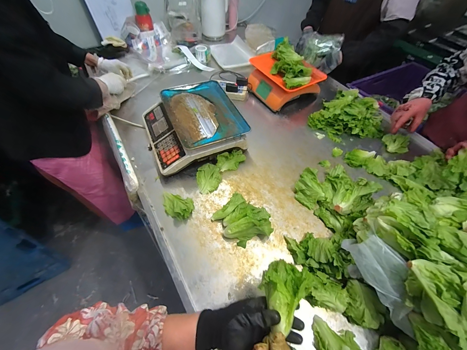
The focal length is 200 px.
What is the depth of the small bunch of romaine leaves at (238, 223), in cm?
56.4
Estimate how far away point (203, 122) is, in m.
0.681
